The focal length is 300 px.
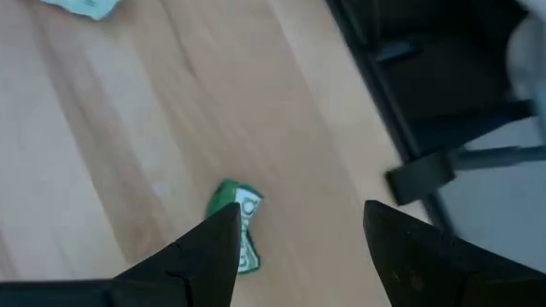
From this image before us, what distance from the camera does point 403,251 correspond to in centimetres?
8.0

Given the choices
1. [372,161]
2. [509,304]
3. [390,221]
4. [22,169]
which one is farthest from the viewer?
[372,161]

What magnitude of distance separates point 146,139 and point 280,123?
0.077 metres

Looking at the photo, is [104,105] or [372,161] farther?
[372,161]

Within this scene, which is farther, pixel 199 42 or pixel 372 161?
pixel 372 161

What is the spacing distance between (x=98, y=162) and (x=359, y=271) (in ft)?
0.519

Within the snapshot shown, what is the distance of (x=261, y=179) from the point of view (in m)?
0.174

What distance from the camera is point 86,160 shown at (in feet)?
0.487

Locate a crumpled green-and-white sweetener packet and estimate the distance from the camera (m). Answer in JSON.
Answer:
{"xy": [247, 204], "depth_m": 0.159}

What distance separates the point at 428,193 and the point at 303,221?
0.292 ft

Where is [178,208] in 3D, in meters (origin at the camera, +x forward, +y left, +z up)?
(0.157, 0.049, -0.029)

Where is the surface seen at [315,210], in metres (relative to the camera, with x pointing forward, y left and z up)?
(0.180, -0.025, -0.034)

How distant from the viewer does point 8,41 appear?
0.149 metres

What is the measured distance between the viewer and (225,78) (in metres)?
0.180

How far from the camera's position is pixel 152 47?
0.559 ft

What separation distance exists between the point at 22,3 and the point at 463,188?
0.343m

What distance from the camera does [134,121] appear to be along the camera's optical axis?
159 mm

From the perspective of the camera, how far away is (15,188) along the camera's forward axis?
137mm
